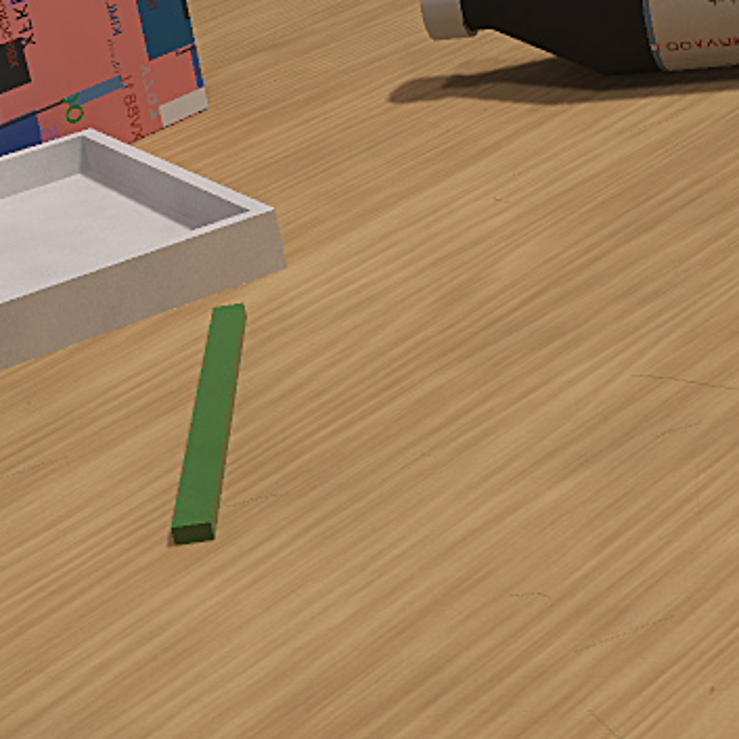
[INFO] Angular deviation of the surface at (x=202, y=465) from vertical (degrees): 90°
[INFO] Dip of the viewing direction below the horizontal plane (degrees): 23°
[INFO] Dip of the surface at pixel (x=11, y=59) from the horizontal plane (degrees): 90°
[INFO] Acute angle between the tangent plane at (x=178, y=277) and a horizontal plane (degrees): 90°
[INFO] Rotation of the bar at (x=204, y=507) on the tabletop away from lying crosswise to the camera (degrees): 90°
